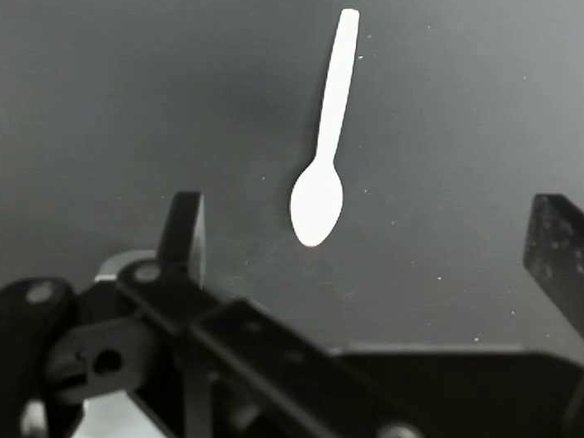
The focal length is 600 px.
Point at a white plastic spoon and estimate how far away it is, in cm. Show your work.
Pixel: (330, 128)
Edges: (311, 247), (332, 45)
Span in pixels = sqrt((332 - 311)^2 + (247 - 45)^2) = 203 px
Actual span ≈ 13.3 cm
Depth = focal length * actual span / span in pixels = 600 * 13.3 / 203 = 39.3 cm
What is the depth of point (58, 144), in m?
0.379
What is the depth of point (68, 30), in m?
0.356
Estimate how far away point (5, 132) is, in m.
0.377
